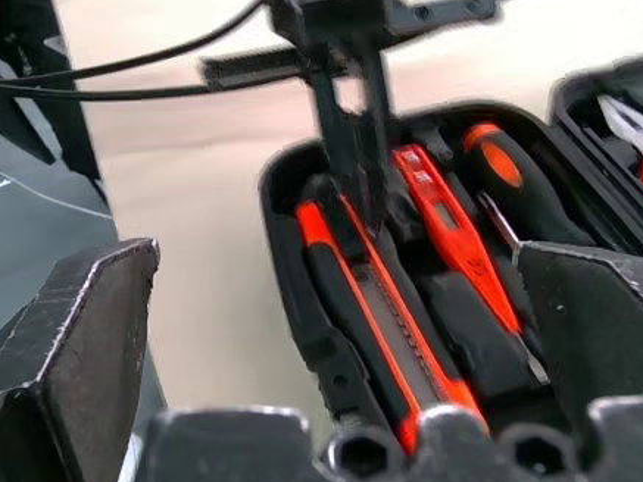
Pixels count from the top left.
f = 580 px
Compare the depth of point (x=72, y=379) and point (x=477, y=193). Which is farther? Point (x=477, y=193).
Camera-to-point (x=545, y=338) range (inches)? 3.8in.
Please estimate how far point (x=425, y=144) lies from point (x=573, y=228). [inches] 3.0in.
